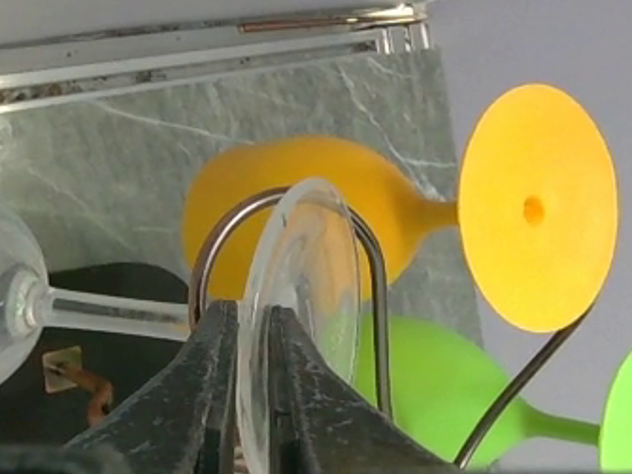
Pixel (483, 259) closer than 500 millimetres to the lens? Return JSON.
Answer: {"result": true}
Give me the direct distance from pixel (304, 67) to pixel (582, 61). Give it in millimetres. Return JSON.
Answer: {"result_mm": 227}
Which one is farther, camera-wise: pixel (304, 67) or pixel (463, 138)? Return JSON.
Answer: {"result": "pixel (463, 138)"}
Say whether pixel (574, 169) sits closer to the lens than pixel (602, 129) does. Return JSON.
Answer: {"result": true}
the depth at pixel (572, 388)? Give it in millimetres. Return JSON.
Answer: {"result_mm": 705}
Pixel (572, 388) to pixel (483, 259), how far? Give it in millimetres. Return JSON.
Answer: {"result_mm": 546}
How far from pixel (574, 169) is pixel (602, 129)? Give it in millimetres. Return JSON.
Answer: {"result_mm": 416}
